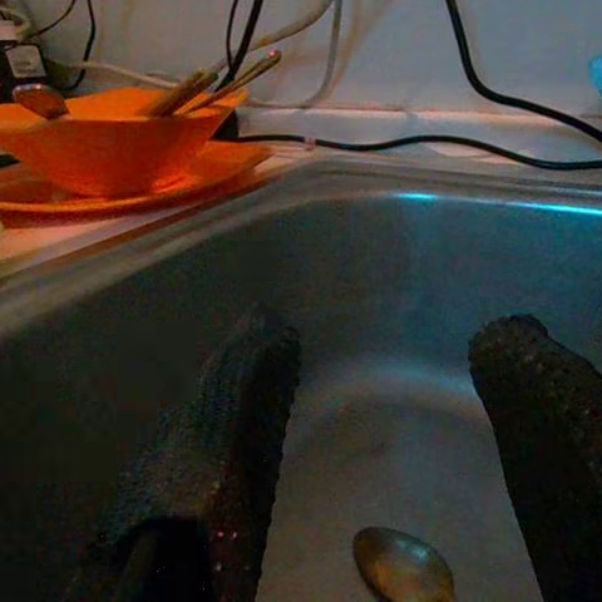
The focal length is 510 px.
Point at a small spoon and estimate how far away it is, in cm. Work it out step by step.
Location: (405, 566)
Edges: (356, 564), (448, 564)
Apparent size = 448 − 356 = 92 px
Physical size ≈ 5.3 cm
Distance from the camera = focal length × physical size / apparent size = 510 × 5.3 / 92 = 29.4 cm
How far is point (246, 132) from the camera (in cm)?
52.3
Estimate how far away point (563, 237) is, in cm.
32.4
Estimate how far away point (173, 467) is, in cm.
6.1
